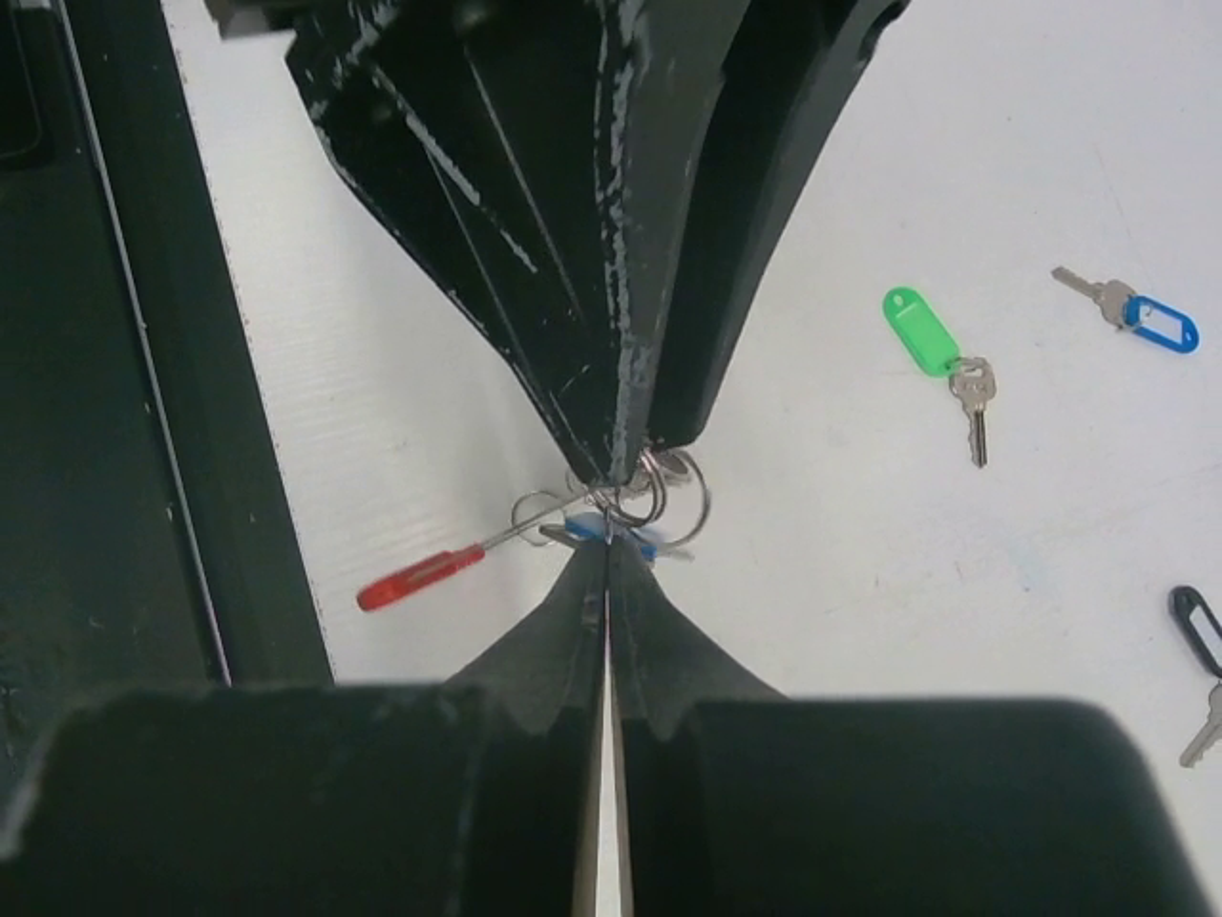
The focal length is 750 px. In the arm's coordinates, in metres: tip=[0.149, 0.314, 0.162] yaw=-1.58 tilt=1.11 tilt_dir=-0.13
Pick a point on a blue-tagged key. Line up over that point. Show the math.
Blue-tagged key: at (1165, 325)
Where the gripper would land: (520, 590)
Offset right in the image ≈ 0.336 m
Offset up in the image ≈ 0.142 m
Image right, in the arm's axes = (cos(yaw), sin(yaw)) = (cos(-1.58), sin(-1.58)) = (-0.009, -1.000)
Image up, in the arm's axes = (-sin(yaw), cos(yaw)) = (1.000, -0.009)
Move = offset right · image right + offset up · image up = 0.336 · (-0.009, -1.000) + 0.142 · (1.000, -0.009) = (0.139, -0.337) m
Goal = tip + move = (0.149, 0.314) + (0.139, -0.337) = (0.288, -0.023) m
Distance to move = √(0.139² + (-0.337)²) = 0.365 m
Lined up already (within 0.02 m)? 0.365 ≥ 0.02, so no
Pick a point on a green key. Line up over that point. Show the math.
Green key: at (927, 339)
Where the gripper would land: (520, 590)
Offset right in the image ≈ 0.187 m
Offset up in the image ≈ 0.120 m
Image right, in the arm's axes = (cos(yaw), sin(yaw)) = (cos(-1.58), sin(-1.58)) = (-0.009, -1.000)
Image up, in the arm's axes = (-sin(yaw), cos(yaw)) = (1.000, -0.009)
Move = offset right · image right + offset up · image up = 0.187 · (-0.009, -1.000) + 0.120 · (1.000, -0.009) = (0.118, -0.188) m
Goal = tip + move = (0.149, 0.314) + (0.118, -0.188) = (0.267, 0.126) m
Distance to move = √(0.118² + (-0.188)²) = 0.222 m
Lined up already (within 0.02 m)? 0.222 ≥ 0.02, so no
